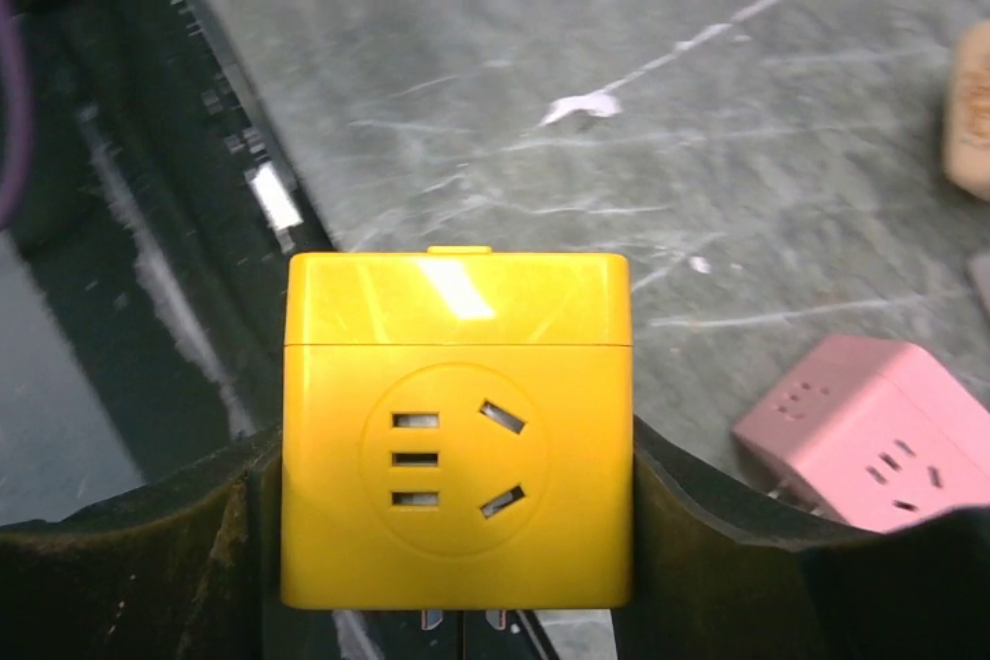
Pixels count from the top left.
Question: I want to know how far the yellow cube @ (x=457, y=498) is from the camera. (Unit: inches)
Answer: About 3.7 in

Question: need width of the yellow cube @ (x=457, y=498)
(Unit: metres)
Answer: About 0.056 m

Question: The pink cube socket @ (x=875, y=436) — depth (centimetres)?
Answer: About 19.6 cm

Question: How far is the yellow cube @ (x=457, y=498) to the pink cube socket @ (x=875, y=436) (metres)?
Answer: About 0.167 m

